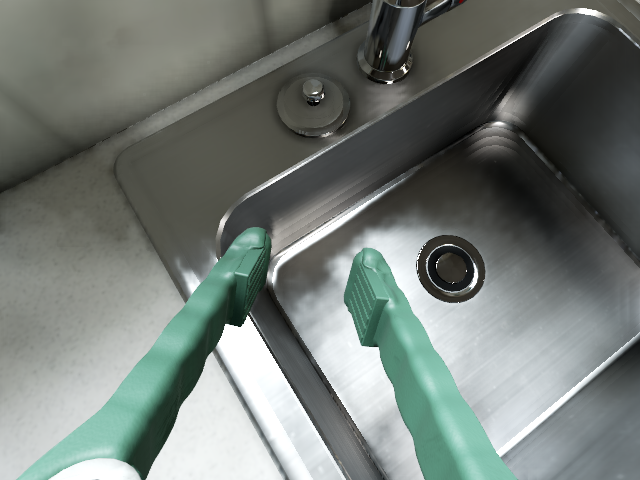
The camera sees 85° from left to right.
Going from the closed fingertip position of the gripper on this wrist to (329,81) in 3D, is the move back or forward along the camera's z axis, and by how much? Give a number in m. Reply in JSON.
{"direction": "forward", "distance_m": 0.150}

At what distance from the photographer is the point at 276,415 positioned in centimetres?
25.6

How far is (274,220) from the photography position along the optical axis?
376 millimetres

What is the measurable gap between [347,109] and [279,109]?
0.062m

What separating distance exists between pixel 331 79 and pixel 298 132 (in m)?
0.063

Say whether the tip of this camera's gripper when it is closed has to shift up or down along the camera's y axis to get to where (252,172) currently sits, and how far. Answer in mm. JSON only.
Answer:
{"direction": "up", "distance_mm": 73}

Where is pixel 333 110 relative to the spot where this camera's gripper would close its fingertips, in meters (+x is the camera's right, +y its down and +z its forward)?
(0.018, -0.131, 0.141)

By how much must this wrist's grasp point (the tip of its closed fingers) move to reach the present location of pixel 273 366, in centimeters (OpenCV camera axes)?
(-3.0, 8.1, 8.9)

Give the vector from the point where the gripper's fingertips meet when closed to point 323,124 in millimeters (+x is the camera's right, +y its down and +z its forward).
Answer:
(9, -117, 138)

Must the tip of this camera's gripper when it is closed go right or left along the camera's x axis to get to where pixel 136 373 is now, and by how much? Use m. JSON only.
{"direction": "left", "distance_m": 0.039}

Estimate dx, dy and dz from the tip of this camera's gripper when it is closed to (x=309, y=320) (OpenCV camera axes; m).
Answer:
(-0.008, 0.087, 0.267)

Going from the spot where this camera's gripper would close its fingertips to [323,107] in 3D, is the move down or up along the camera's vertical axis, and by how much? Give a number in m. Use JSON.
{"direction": "up", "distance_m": 0.134}

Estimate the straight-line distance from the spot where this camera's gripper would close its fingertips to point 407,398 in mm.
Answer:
81

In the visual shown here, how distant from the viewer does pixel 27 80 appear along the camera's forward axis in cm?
23.8

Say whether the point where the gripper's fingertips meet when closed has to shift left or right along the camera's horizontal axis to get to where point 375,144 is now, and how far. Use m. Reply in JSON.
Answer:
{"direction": "right", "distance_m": 0.063}

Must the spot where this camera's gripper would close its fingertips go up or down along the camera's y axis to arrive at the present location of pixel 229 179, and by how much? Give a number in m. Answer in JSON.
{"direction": "up", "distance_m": 0.067}

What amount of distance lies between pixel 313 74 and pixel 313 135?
6.4 cm

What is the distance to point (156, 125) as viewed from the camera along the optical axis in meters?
0.321

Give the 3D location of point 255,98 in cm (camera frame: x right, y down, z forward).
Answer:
(-6.0, -13.2, 32.8)

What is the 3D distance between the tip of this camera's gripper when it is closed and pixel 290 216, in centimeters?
22.1
